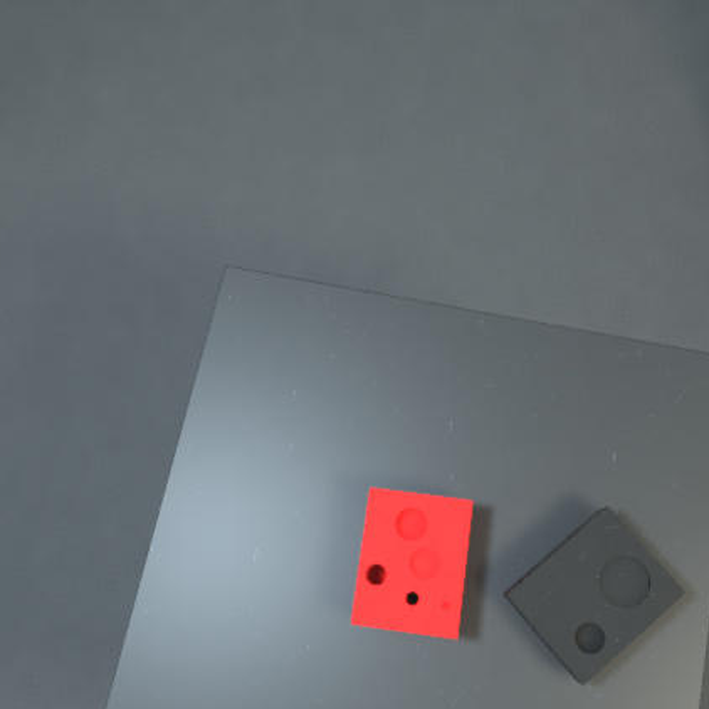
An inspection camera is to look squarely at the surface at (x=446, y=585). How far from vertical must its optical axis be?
0°
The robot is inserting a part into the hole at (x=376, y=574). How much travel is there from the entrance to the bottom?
4.0 centimeters
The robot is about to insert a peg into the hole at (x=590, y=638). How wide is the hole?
3.2 centimeters
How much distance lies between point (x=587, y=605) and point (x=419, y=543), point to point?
19.0 centimeters
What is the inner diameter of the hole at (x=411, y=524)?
3.6 centimeters
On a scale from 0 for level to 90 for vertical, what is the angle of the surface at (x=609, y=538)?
0°
